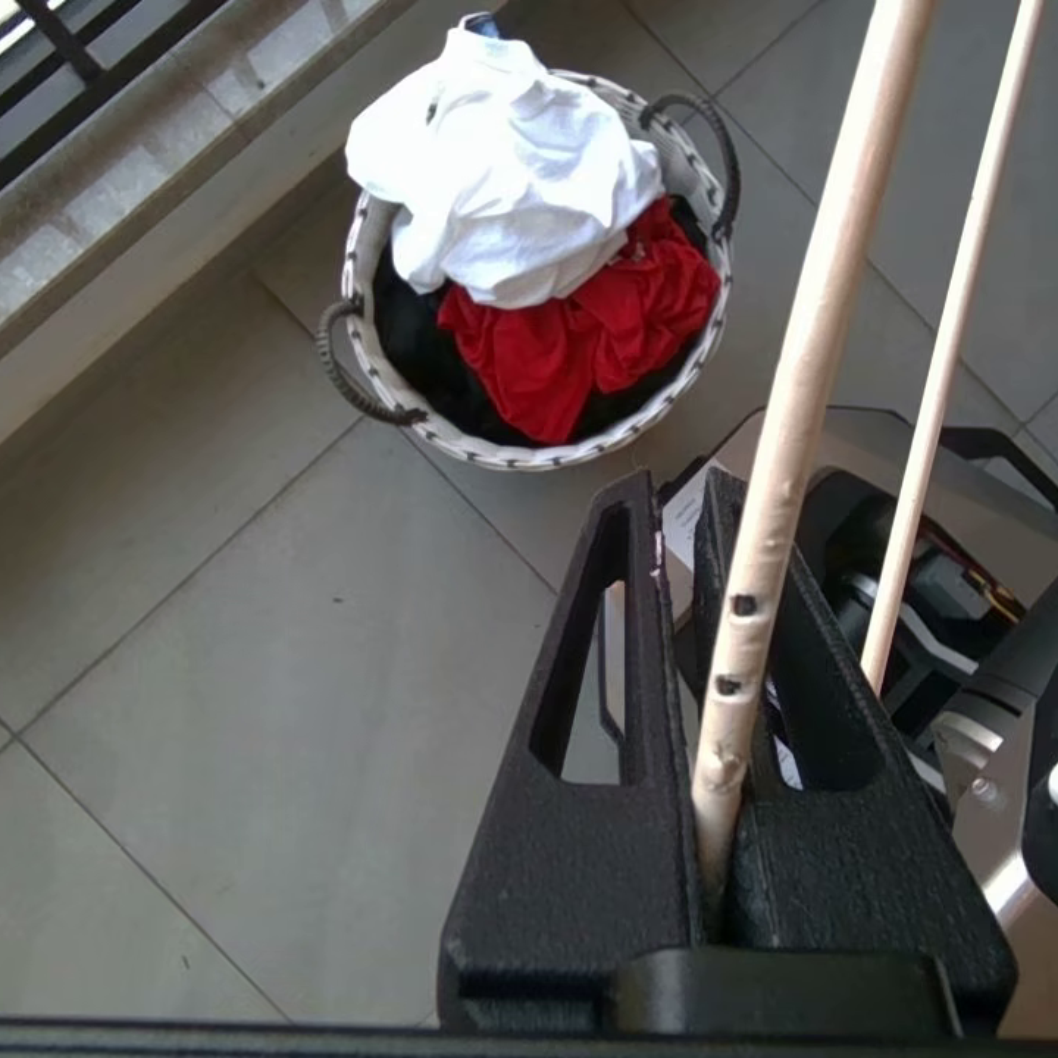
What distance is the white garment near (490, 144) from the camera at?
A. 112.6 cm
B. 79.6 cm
B. 79.6 cm

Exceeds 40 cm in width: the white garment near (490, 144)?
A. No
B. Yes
A. No

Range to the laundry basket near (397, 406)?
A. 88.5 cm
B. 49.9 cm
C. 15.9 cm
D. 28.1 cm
A. 88.5 cm

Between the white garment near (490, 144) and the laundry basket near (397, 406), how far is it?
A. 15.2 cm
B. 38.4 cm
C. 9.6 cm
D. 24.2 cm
D. 24.2 cm

